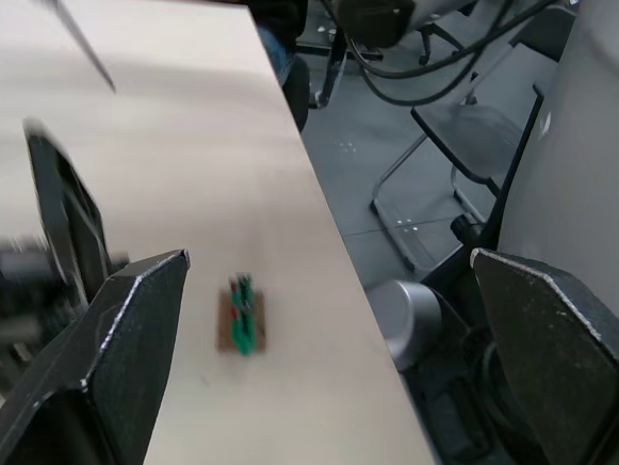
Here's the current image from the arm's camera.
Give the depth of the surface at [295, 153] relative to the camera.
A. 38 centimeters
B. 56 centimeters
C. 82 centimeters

A

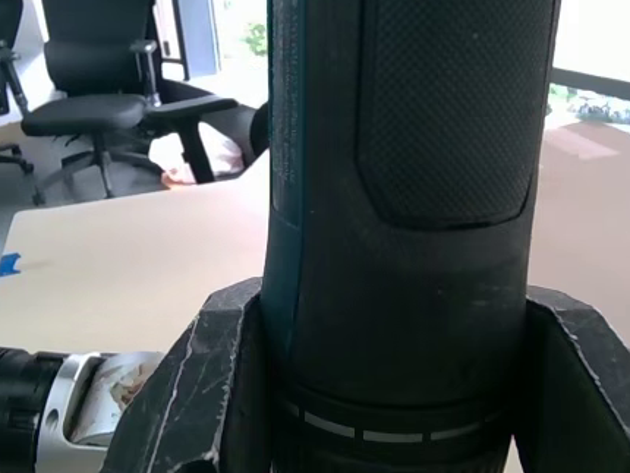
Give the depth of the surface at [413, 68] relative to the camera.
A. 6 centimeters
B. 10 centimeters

A

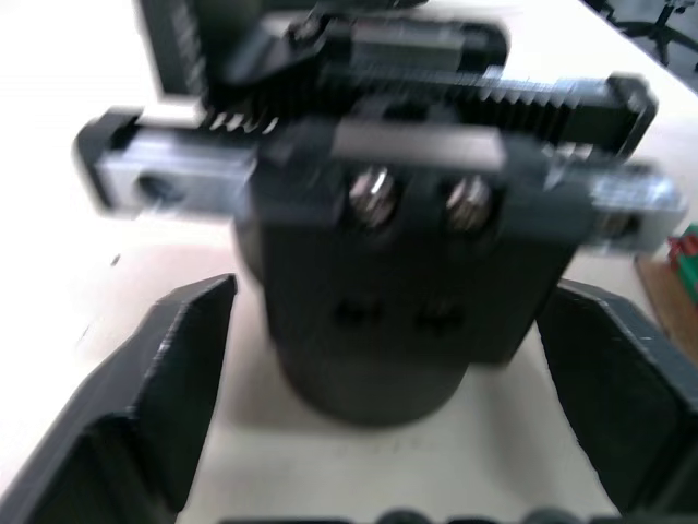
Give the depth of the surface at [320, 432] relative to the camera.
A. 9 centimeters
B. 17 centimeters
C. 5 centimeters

A

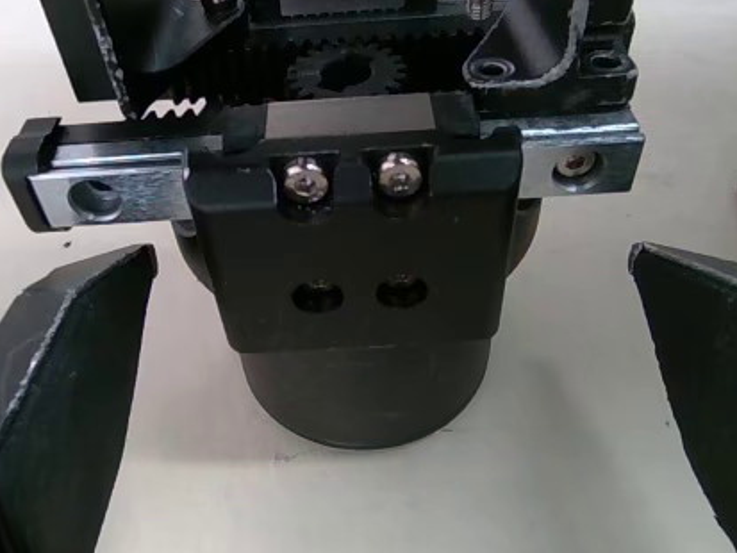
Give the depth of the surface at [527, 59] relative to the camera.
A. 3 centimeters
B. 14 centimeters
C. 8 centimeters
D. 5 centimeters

C

